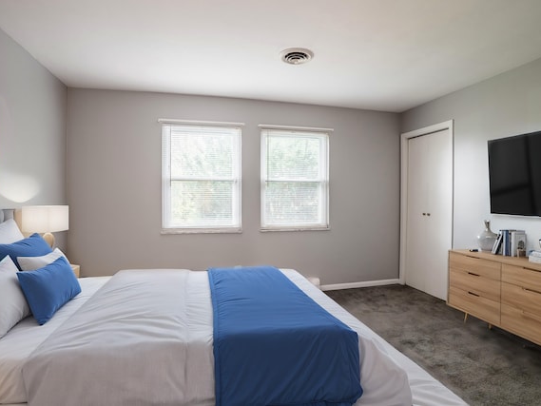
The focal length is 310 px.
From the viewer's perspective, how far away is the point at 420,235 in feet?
14.6

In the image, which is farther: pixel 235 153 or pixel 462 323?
pixel 235 153

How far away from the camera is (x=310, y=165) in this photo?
14.6ft

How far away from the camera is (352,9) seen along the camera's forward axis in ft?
7.20

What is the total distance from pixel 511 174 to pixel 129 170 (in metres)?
4.15

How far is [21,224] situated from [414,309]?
13.5ft

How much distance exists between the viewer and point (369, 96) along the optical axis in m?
4.05

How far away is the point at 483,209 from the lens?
139 inches

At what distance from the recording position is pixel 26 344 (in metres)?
1.50

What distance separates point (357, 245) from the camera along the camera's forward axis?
15.2 feet

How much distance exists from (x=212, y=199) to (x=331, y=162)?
1.75 metres

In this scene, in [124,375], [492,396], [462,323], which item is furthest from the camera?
[462,323]

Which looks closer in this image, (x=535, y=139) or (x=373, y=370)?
(x=373, y=370)

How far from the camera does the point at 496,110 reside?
3353 millimetres

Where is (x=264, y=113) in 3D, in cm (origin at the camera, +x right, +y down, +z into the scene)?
(-8, -120, 422)

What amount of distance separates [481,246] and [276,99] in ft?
9.62

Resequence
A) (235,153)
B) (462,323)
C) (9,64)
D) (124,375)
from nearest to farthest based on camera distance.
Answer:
(124,375) → (9,64) → (462,323) → (235,153)

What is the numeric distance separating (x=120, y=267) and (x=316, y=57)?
3261 mm

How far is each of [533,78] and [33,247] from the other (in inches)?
177

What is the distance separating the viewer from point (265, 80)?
3496 millimetres

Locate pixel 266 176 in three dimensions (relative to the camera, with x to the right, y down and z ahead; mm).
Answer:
(-52, -361, 4257)

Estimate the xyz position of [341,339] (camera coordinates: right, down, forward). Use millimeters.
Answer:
(352, 677, 1562)

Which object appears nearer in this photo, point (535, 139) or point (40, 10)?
point (40, 10)
